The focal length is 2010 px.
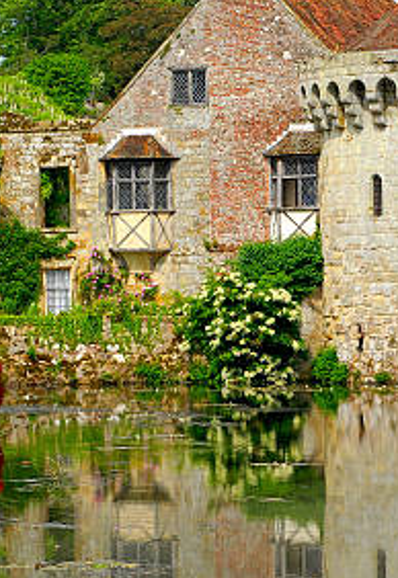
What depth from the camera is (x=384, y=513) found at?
21.1 m

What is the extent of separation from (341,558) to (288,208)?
2687cm

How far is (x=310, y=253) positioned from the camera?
42.7m

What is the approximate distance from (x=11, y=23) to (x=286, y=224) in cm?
2602

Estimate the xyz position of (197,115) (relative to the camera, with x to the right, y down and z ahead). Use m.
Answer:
(-0.02, -3.98, 46.36)

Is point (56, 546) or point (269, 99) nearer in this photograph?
point (56, 546)

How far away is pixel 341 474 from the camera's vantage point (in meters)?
24.9

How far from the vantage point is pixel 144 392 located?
138 feet

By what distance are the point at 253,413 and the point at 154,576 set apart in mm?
18673

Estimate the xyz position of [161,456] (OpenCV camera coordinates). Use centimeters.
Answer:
(-53, 233, 2797)

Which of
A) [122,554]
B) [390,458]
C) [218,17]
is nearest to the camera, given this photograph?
[122,554]

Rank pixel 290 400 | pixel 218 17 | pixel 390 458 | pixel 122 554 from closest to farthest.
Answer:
pixel 122 554 → pixel 390 458 → pixel 290 400 → pixel 218 17

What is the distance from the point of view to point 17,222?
157ft

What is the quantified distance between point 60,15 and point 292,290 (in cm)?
2667

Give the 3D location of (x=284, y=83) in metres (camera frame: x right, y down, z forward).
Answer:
(1.92, -4.64, 45.34)

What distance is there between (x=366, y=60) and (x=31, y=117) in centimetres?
1263

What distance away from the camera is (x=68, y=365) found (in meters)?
44.5

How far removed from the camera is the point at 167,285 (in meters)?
46.7

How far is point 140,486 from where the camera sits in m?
24.1

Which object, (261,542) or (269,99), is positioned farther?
(269,99)

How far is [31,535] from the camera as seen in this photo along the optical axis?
784 inches

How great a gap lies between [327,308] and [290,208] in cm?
376

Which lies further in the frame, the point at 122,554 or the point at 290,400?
the point at 290,400
